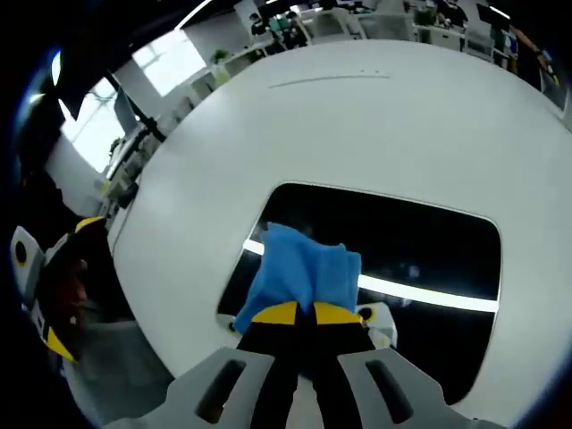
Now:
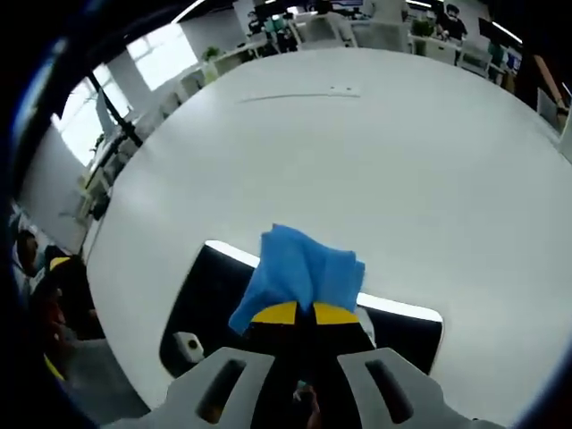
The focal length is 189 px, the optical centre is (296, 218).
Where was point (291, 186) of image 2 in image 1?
[353, 137]
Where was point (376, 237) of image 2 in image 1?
[432, 168]
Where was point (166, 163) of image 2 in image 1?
[208, 139]
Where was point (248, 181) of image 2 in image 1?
[311, 137]
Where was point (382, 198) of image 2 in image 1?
[429, 143]
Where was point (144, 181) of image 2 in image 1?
[183, 159]
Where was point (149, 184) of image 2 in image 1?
[191, 159]
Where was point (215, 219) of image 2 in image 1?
[284, 168]
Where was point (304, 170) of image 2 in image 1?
[360, 126]
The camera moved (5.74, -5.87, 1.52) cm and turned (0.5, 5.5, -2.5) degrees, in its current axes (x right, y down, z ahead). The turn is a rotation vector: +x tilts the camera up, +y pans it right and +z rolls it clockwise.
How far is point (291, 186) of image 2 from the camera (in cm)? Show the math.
Same point in image 1: (353, 137)
Lens distortion: too large to triangulate
Depth by eye ≈ 19.4 cm
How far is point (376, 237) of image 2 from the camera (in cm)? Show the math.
Same point in image 1: (432, 168)
Lens distortion: too large to triangulate
Depth by eye ≈ 14.6 cm
